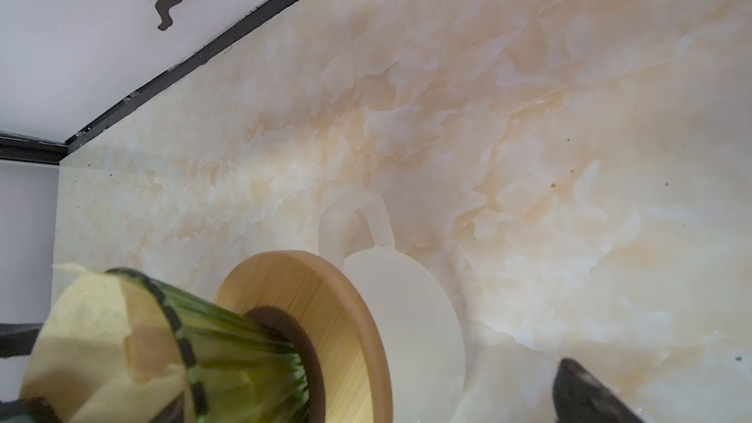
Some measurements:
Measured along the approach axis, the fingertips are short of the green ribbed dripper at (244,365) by 0.6 cm.
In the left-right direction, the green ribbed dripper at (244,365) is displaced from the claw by 4.0 cm left.
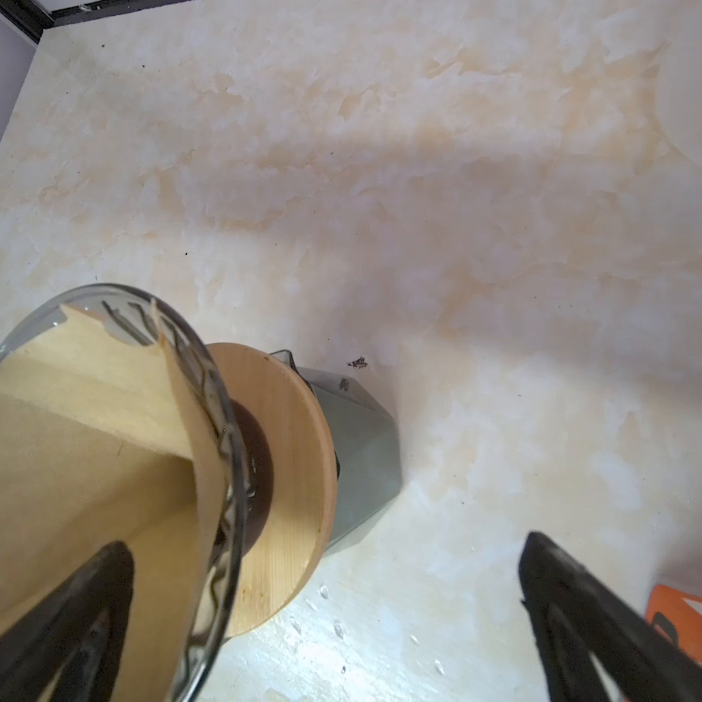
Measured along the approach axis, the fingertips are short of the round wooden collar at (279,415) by 5.5 cm.
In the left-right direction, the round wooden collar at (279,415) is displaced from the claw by 1.5 cm left.
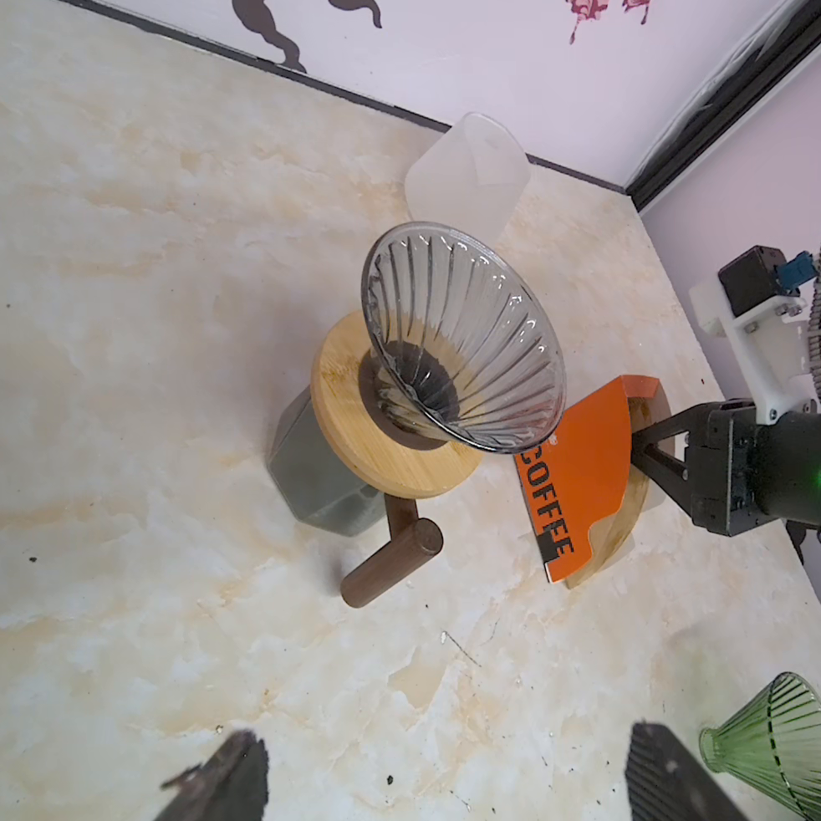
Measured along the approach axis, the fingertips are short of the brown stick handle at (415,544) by 16.4 cm.
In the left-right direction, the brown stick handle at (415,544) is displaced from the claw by 1.2 cm left.
